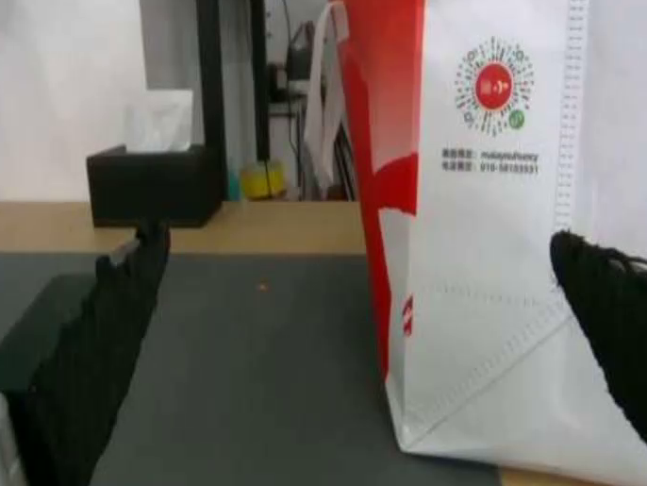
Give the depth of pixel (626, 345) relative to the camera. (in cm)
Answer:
9.9 cm
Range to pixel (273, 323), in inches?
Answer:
20.0 in
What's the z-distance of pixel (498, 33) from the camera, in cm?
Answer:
28.2 cm
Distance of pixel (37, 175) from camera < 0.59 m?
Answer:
No
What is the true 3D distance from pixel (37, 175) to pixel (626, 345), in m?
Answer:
1.119 m
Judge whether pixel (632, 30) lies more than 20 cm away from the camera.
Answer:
Yes
